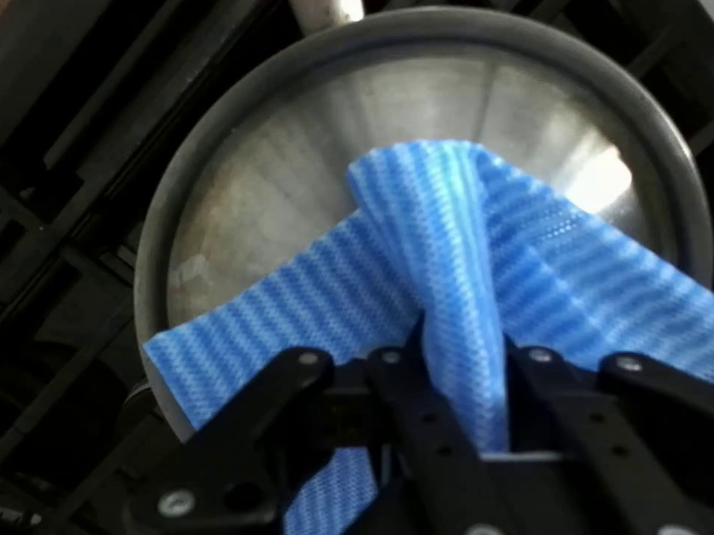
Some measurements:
| viewer distance to point <477, 59> | 7 inches |
| proximity winner point <68, 342> vs point <419, 487> | point <419, 487> |
| closest to lens, point <610, 316> or point <95, 158> | point <610, 316> |
